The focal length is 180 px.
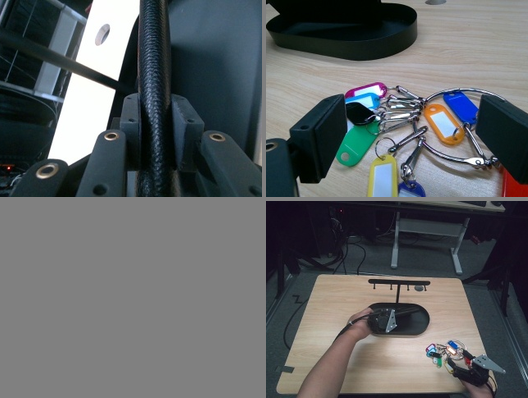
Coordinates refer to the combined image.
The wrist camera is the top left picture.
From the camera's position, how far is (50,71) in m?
1.465

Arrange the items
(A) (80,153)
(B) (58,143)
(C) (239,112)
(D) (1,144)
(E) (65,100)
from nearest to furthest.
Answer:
(C) (239,112), (A) (80,153), (B) (58,143), (E) (65,100), (D) (1,144)

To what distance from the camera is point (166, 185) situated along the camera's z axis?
0.082 m

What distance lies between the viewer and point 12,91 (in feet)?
4.224

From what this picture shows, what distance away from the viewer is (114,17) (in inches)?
13.53

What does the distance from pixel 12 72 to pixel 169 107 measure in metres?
1.517

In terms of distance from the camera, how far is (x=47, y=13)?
59.74 inches

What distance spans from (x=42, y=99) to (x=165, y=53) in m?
1.515

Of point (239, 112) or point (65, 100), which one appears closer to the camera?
point (239, 112)

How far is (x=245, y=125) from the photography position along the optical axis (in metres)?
0.143

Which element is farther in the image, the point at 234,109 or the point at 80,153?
the point at 80,153

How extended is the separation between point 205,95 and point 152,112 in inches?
4.09

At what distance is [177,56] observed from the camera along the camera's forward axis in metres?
0.213

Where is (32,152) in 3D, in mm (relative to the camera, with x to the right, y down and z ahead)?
(-806, 439, 1472)

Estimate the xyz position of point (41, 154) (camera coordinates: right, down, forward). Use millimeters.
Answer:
(-761, 470, 1527)

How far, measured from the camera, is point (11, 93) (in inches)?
50.82

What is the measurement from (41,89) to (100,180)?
1536 millimetres
